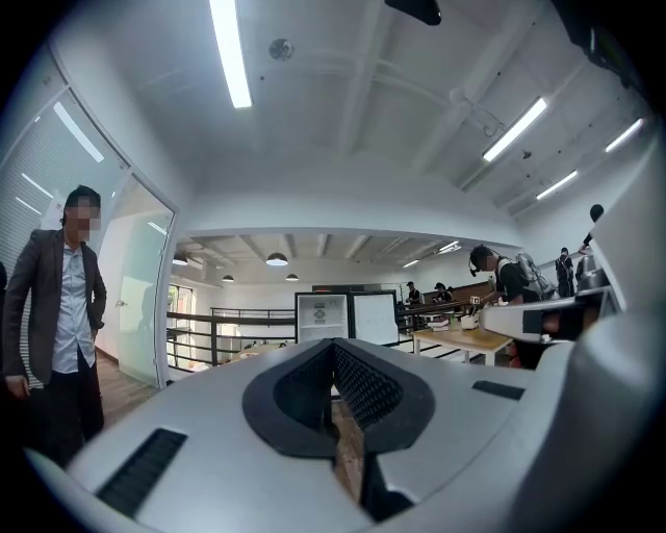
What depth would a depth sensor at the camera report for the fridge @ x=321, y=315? 4.3 feet
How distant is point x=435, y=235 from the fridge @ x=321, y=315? 7.4 feet
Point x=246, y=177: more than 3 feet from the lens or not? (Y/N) Y
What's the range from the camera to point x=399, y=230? 7.2 feet
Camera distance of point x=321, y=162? 7.7 feet
